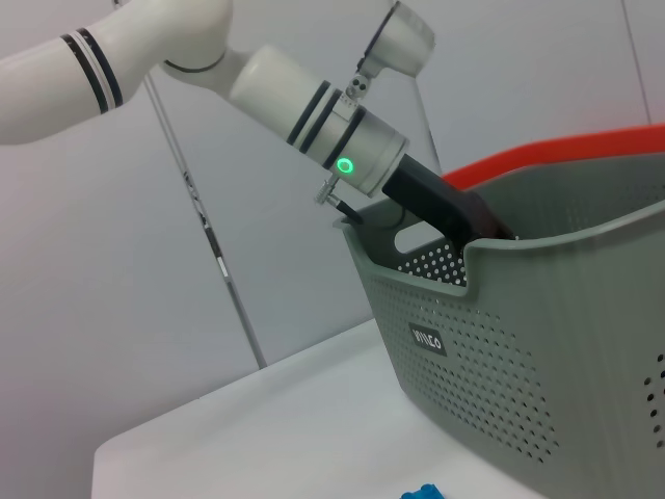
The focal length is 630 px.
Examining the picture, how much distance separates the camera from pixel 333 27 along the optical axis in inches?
34.27

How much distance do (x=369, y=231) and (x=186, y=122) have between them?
332mm

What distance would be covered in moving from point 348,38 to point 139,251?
1.339 ft

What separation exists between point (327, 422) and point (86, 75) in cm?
41.5

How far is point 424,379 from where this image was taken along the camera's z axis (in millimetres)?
554

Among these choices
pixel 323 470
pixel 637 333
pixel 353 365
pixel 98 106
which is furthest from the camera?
pixel 353 365

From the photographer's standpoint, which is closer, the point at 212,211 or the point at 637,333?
the point at 637,333

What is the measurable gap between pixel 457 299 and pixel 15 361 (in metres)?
0.648

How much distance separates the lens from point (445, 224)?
1.706 ft

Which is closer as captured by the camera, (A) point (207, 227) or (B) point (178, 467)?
(B) point (178, 467)

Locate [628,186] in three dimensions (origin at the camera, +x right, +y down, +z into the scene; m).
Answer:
(0.269, -0.060, 0.592)

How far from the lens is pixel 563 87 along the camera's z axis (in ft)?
2.212

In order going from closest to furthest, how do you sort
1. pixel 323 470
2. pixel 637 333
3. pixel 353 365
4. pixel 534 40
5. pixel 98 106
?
pixel 637 333 < pixel 98 106 < pixel 323 470 < pixel 534 40 < pixel 353 365

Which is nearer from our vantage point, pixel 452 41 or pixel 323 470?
pixel 323 470

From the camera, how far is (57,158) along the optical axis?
31.59 inches

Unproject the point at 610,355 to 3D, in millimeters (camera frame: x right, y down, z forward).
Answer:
(146, 56, 342)

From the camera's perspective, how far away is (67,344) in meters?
0.838

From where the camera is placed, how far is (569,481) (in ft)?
1.302

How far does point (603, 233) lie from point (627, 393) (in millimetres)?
95

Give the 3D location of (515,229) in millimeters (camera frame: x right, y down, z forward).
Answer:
(200, -24, 713)

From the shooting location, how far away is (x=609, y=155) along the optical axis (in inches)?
23.69

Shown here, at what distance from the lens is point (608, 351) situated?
0.342m

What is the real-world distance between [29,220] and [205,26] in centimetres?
47.4
